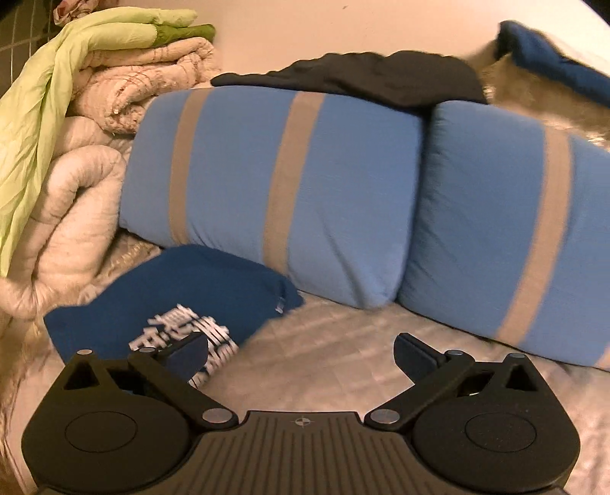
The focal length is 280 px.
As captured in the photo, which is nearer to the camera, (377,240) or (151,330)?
(151,330)

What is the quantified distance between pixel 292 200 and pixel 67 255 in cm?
45.4

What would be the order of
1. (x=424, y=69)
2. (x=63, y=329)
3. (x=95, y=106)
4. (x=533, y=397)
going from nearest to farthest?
(x=533, y=397) < (x=63, y=329) < (x=424, y=69) < (x=95, y=106)

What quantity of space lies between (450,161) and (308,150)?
198 mm

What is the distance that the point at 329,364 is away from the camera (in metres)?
0.348

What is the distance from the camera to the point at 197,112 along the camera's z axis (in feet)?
1.395

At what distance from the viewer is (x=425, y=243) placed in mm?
365

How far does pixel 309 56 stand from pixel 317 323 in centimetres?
66.5

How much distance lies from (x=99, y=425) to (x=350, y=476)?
5.5cm

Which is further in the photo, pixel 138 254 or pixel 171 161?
pixel 138 254

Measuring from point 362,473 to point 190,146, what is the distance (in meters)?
0.509

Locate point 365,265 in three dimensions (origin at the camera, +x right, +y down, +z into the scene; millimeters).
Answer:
(87, -1, 395)

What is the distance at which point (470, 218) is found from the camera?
31.9 centimetres

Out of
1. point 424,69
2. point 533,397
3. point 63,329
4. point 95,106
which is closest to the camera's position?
point 533,397

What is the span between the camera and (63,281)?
0.422m

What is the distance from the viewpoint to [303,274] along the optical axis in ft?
1.457

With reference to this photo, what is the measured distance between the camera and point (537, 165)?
0.258 meters

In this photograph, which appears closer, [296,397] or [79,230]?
[296,397]

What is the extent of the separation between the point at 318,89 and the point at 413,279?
32.0 cm

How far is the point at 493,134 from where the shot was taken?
0.927 ft

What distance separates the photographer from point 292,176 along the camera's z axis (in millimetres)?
398

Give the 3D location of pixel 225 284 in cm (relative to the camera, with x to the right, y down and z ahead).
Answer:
(-11.5, 2.7, 41.4)

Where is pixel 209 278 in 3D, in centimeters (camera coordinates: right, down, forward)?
(-14.3, 1.9, 42.1)
